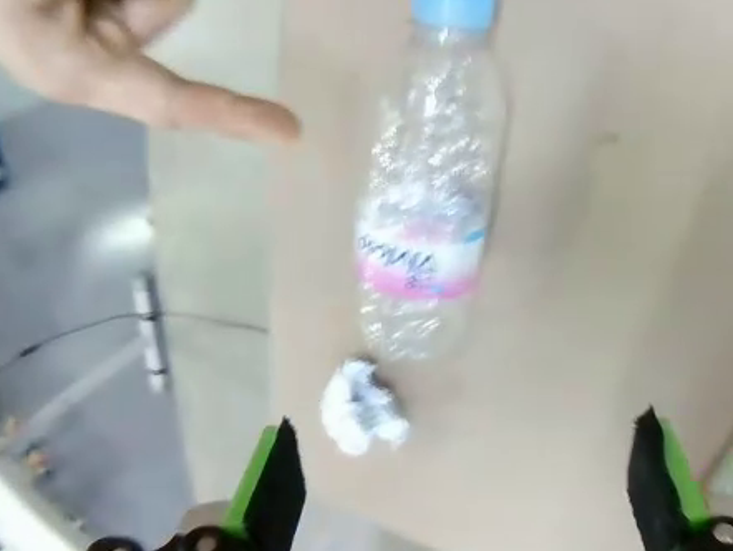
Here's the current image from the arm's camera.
(1) I need to know which is nearer the camera, point 601,445 or the wad at 364,409.
Solution: point 601,445
(2) distance from camera to the bottle at 428,203 (millimetres)?
Solution: 244 mm
(3) closest to cam between point 153,515 and point 531,24?
Solution: point 531,24
